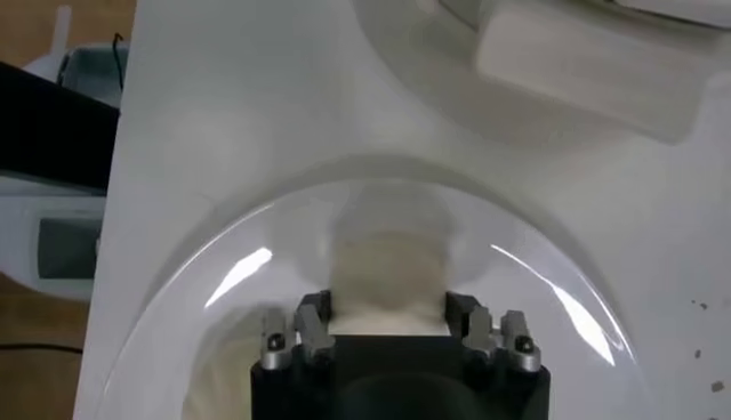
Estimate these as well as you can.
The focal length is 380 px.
the depth at the surface at (411, 83)?
Answer:
0.270 meters.
Which is the closer of the two, the surface at (248, 261) or the surface at (530, 93)?
Answer:
The surface at (530, 93).
Please tell me the depth of the surface at (39, 231) as seen from the camera.
Answer:
0.760 meters.
Find which of the surface at (327, 158) and the surface at (533, 73) lies farther from the camera.
Answer:
The surface at (327, 158).
Say whether the surface at (475, 59) is located less than 0.31 meters from the camera that shot this. Return a boolean.
Answer:
True
